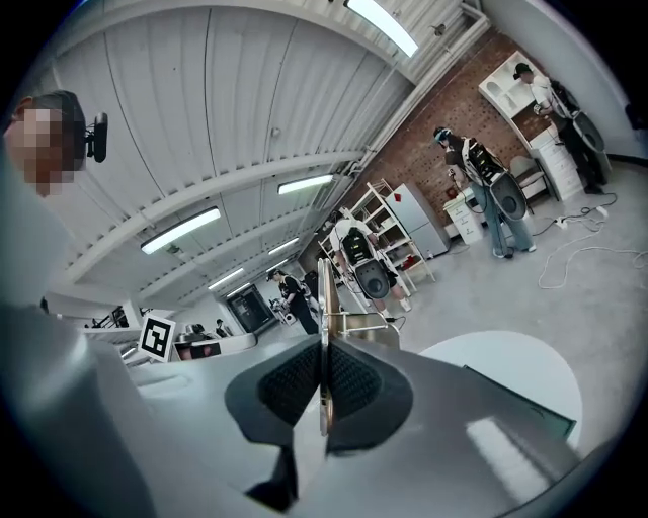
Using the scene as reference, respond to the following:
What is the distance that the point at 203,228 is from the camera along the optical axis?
7.381ft

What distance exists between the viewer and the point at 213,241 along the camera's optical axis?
2791 mm

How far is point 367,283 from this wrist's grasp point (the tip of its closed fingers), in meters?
1.62

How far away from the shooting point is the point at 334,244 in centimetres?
180.8

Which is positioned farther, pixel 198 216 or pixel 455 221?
pixel 455 221

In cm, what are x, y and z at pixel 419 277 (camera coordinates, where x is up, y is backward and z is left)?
(-31.5, -232.4, -160.0)

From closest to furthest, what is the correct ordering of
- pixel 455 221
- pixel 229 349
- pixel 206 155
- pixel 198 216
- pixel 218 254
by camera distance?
pixel 229 349
pixel 206 155
pixel 198 216
pixel 455 221
pixel 218 254

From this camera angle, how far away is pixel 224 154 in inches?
55.81

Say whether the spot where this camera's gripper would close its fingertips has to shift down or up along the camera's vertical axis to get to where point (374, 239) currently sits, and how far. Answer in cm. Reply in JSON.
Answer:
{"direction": "up", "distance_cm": 29.0}

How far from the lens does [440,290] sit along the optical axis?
1.60m

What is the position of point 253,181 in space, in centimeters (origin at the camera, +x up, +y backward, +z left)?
(124.0, -216.5, 113.2)

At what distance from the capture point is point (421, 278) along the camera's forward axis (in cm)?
223.3

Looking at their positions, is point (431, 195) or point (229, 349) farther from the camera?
point (431, 195)

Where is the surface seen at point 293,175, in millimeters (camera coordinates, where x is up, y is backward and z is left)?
(1580, -2648, 593)

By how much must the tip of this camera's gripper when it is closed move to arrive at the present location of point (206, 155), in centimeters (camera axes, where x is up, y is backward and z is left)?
(122.0, -115.5, 132.3)

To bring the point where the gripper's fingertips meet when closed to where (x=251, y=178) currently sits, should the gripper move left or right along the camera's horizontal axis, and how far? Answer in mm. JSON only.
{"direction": "left", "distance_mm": 1003}

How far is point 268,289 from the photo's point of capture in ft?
16.99

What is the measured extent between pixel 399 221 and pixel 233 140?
2.97 m

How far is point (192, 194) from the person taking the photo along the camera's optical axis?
1.44m

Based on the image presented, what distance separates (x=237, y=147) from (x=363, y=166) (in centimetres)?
265.1

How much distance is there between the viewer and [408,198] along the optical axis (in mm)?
2419

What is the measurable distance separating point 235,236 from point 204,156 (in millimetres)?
2200

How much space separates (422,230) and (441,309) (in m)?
1.68

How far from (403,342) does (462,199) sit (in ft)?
7.40

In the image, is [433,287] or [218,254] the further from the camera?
[218,254]

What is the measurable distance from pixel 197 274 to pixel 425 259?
5467mm

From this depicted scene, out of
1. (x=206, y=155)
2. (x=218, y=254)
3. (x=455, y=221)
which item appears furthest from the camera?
(x=218, y=254)
